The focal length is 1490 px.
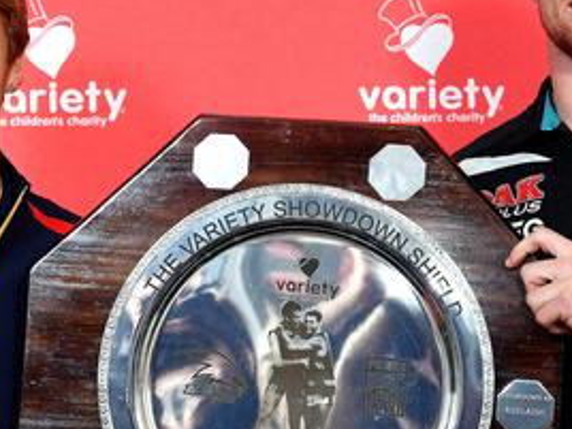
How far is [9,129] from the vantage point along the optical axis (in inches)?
118

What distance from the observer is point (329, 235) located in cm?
184

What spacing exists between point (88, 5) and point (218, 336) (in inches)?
52.6

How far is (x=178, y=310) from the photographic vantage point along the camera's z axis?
1823 millimetres

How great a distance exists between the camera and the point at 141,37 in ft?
9.82

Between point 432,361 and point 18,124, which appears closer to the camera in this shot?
point 432,361

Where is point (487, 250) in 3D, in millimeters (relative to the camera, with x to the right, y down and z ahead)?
(245, 44, 1820)

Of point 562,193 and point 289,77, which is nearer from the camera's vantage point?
point 562,193

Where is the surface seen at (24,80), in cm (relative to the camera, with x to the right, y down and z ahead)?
(-53, -27, 299)

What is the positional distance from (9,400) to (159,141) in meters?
1.13

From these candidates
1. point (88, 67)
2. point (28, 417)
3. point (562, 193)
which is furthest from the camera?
point (88, 67)

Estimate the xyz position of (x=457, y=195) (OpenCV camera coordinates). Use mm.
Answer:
(209, -23, 1817)

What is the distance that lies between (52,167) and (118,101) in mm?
188

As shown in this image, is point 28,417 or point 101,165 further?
point 101,165

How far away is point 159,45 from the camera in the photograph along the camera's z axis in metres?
2.99

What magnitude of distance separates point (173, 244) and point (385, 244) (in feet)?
0.84

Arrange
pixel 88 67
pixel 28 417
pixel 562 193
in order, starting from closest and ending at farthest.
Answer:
pixel 28 417, pixel 562 193, pixel 88 67

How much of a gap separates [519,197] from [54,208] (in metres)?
0.69

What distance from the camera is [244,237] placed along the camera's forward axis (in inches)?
72.2

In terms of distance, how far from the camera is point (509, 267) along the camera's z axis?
1.82 meters

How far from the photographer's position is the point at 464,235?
1816mm

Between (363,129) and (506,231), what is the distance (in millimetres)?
215

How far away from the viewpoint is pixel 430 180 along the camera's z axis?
5.95 feet
